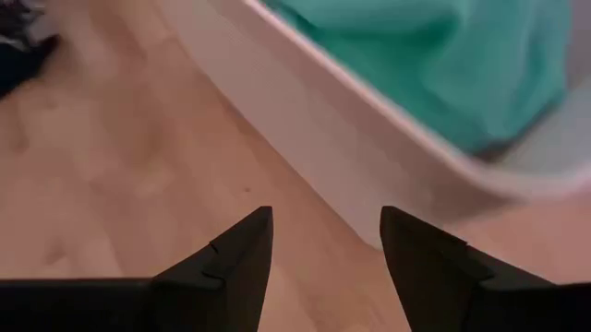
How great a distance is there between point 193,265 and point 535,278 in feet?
0.231

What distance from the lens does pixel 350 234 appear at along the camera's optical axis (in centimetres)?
29.6

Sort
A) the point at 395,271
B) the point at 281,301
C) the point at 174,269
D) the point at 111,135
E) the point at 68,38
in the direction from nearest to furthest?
the point at 174,269, the point at 395,271, the point at 281,301, the point at 111,135, the point at 68,38

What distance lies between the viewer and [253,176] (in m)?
0.330

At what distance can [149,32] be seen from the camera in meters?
0.440

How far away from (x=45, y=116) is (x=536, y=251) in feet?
1.911

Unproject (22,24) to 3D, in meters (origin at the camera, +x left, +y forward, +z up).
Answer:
(0.364, 0.395, 0.191)

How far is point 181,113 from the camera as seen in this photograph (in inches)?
14.69

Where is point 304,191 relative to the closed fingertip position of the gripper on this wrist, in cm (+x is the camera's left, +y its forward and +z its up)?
(0.3, 20.9, -0.6)

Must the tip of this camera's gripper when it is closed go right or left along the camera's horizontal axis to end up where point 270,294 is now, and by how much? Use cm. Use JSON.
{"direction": "left", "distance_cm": 3.6}

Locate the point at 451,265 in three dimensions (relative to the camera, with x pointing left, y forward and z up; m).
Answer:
(-0.034, 0.065, -0.021)

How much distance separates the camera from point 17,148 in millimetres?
373

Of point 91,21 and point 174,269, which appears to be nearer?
point 174,269

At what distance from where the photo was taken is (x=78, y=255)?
31.0 centimetres

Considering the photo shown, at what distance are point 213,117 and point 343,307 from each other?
25.6cm

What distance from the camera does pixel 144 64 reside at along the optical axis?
16.30 inches

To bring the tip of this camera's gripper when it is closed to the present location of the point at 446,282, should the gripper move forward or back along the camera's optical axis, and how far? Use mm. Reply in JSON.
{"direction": "back", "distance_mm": 42}

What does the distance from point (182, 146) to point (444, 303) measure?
0.337 m

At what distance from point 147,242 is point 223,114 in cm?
16.7

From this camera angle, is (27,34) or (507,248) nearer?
(507,248)

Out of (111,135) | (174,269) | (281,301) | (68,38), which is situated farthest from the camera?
(68,38)

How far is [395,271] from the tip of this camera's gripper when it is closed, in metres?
0.029

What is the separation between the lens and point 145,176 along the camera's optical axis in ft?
1.120

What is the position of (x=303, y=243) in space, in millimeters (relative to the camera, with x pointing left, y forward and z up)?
(-6, 296, -75)

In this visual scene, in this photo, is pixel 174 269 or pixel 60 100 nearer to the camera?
pixel 174 269

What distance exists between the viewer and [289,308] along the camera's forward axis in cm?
27.3

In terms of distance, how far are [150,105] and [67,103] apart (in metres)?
0.119
